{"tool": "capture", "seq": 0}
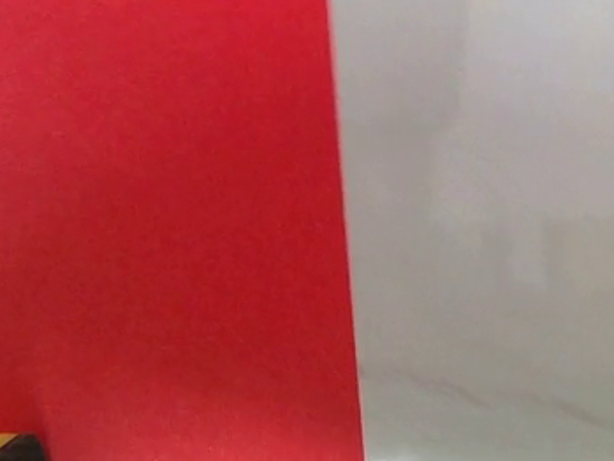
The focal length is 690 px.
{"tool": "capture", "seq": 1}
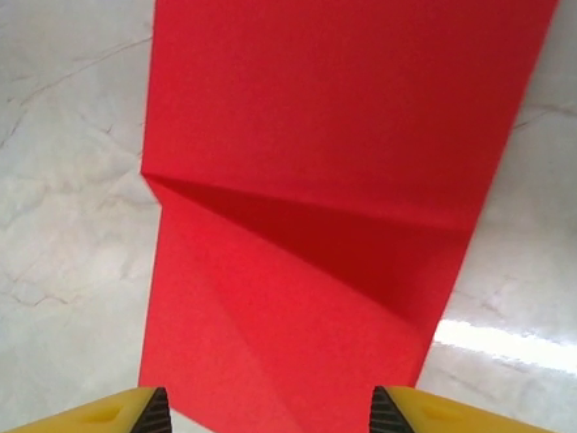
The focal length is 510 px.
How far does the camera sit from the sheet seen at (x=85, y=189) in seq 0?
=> roughly 87 millimeters
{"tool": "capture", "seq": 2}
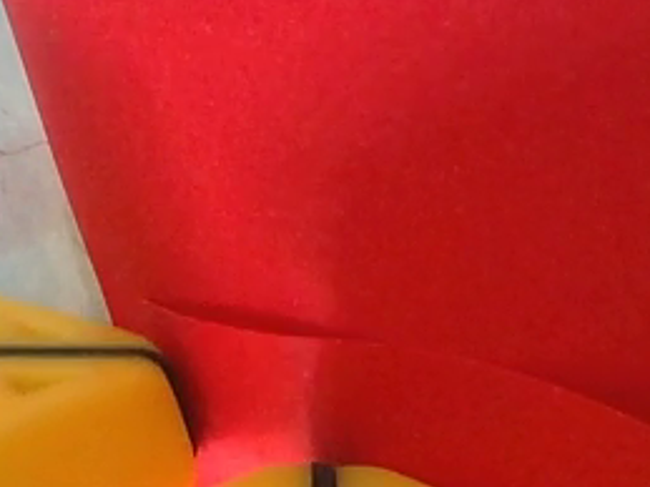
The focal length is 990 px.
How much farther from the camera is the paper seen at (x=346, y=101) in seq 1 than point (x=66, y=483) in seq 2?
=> 49 millimeters
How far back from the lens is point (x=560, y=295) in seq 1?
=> roughly 128 millimeters
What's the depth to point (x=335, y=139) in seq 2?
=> roughly 75 millimeters
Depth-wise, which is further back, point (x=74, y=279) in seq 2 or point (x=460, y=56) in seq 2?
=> point (x=74, y=279) in seq 2
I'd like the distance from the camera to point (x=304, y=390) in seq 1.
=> roughly 166 millimeters
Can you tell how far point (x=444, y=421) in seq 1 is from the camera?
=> roughly 75 millimeters
